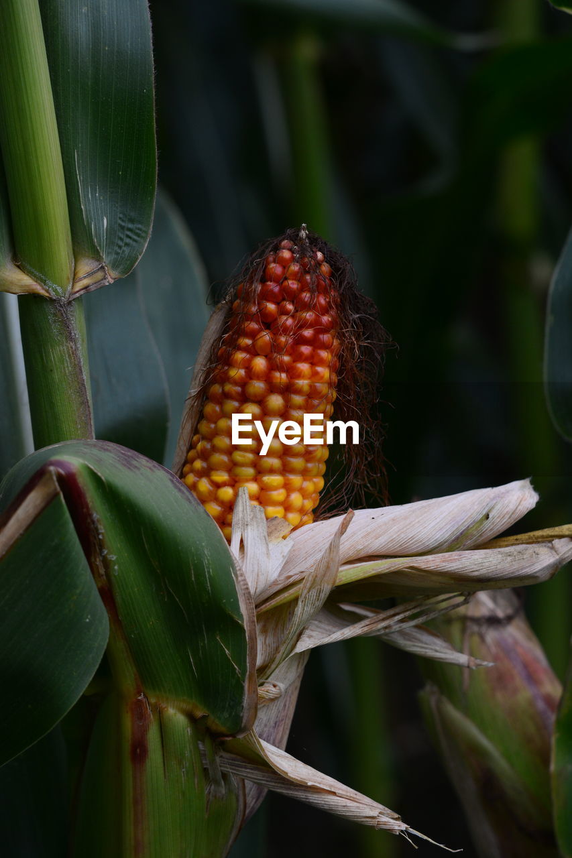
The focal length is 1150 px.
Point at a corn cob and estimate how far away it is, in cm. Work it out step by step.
Location: (269, 387)
Endpoints: (229, 539), (303, 230)
Size in pixels = sqrt((303 - 229)^2 + (539 - 230)^2) = 318 px
Physical size ≈ 12.5 cm
Distance = focal length * physical size / size in pixels = 1150 * 12.5 / 318 = 45.2 cm
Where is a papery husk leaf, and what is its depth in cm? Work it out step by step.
Location: (412, 529)
Endpoints: (260, 598), (536, 500)
Size in pixels = sqrt((536 - 260)^2 + (598 - 500)^2) = 293 px
Physical size ≈ 11.5 cm
Distance = focal length * physical size / size in pixels = 1150 * 11.5 / 293 = 45.1 cm
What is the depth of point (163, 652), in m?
0.42
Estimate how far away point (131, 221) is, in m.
0.45
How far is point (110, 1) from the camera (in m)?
0.45
